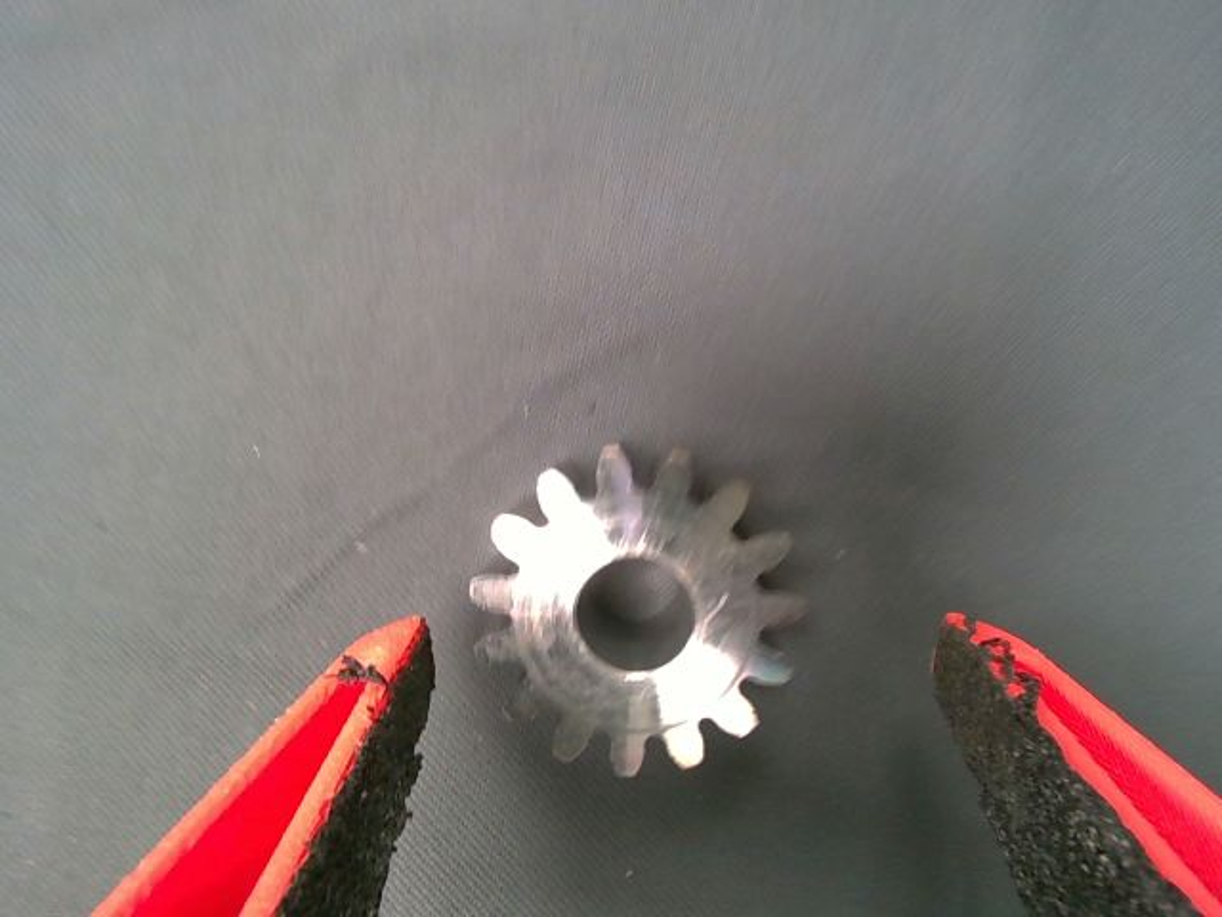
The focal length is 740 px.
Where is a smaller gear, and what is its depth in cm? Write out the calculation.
Location: (631, 524)
Edge pixels: (545, 474), (739, 737)
Size in the image = sqrt((739 - 545)**2 + (737 - 474)**2) = 327 px
True size ~ 3.9 cm
Distance = focal length * true size / size in the image = 740 * 3.9 / 327 = 8.8 cm
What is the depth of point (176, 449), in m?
0.12
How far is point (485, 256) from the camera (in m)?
0.11
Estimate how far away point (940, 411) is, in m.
0.11
